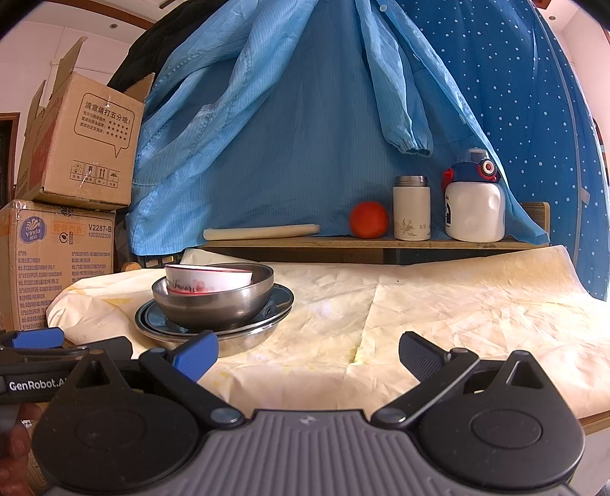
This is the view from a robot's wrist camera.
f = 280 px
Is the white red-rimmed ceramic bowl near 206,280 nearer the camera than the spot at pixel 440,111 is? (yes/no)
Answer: yes
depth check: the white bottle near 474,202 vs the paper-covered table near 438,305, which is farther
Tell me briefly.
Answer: The white bottle is farther.
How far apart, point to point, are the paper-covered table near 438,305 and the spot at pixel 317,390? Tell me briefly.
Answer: I get 22.7 cm.
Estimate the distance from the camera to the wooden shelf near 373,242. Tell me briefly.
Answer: 46.5 cm from the camera.
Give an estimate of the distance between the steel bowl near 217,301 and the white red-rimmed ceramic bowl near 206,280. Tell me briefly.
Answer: Approximately 2.1 cm.
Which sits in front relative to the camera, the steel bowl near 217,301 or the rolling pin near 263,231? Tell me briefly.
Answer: The nearer one is the steel bowl.
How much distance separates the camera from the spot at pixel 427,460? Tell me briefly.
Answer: Approximately 4.0 cm.
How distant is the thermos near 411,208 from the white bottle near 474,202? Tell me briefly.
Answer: 10.7 cm or so.
